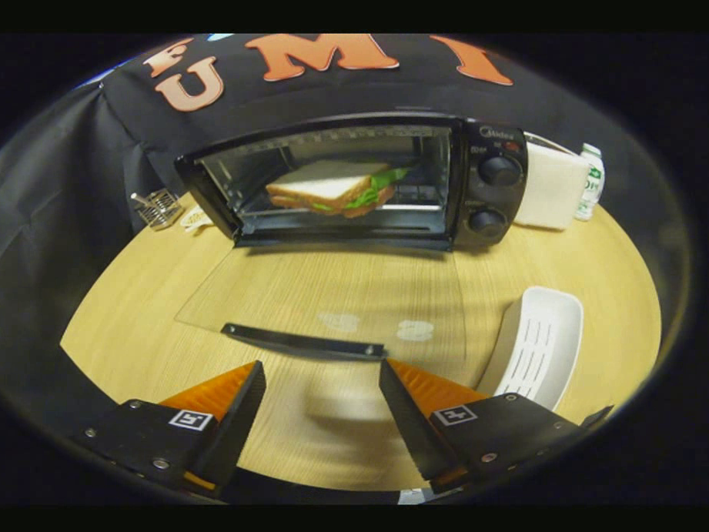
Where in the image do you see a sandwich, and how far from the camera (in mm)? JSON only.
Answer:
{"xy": [333, 187], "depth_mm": 251}

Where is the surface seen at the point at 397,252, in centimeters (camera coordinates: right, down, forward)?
(5.2, -1.8, 30.1)

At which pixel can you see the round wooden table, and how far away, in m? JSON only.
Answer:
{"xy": [143, 315], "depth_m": 0.302}

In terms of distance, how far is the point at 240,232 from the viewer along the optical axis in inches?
13.54

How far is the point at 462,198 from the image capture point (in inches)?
8.54

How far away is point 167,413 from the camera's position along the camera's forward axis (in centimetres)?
5.8

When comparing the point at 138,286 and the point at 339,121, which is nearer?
the point at 339,121

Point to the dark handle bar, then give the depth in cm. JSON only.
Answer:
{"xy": [302, 342], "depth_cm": 24.2}

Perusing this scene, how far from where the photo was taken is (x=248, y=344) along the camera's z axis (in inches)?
9.81

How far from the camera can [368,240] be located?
0.30 metres

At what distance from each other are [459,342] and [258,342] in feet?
0.69

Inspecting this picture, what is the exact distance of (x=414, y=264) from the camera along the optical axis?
28.7 cm

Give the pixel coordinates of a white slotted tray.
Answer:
(536, 346)

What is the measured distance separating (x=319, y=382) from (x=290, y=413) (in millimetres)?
46

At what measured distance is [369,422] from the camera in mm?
181

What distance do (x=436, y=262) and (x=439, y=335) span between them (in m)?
0.10

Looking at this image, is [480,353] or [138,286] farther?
[138,286]

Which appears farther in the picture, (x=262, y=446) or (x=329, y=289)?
(x=329, y=289)

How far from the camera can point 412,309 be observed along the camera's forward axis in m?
0.25

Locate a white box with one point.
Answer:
(549, 195)

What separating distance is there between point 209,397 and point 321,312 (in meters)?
0.18

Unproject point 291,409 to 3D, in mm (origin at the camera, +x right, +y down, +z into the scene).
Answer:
(-55, 156, 197)

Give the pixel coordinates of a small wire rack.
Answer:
[160, 208]
